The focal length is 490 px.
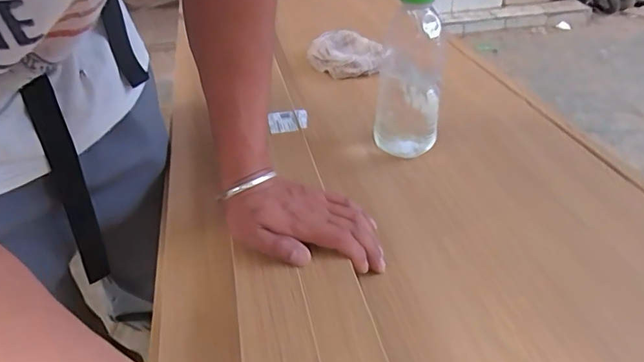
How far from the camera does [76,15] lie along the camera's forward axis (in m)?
0.32

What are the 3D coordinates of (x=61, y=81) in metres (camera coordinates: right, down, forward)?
(-0.286, -0.109, 0.526)

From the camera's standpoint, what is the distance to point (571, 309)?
46.1 centimetres

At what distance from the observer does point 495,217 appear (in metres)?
0.57

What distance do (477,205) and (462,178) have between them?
0.174ft

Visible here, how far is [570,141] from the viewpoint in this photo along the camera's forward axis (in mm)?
693

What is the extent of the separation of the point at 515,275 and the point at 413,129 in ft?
0.80

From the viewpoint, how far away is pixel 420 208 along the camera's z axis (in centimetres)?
59.5

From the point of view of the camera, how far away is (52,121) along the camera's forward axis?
0.51 metres

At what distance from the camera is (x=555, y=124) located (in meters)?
0.73

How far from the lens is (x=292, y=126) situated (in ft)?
2.25

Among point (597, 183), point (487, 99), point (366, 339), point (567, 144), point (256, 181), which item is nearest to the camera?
point (366, 339)

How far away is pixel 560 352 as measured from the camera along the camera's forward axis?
424 millimetres

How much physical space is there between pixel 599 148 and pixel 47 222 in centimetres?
69.3

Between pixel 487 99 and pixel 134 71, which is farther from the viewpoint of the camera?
pixel 487 99

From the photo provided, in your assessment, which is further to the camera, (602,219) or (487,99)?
(487,99)

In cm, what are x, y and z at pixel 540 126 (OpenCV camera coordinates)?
(31.7, -7.9, 73.8)

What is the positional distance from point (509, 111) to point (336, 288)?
0.47 m

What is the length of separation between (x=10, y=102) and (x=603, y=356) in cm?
59.3

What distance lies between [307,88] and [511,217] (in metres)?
0.43

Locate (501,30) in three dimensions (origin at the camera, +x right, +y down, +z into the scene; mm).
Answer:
(957, -808, 2713)

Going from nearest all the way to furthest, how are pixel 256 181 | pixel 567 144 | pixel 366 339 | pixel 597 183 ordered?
pixel 366 339, pixel 256 181, pixel 597 183, pixel 567 144
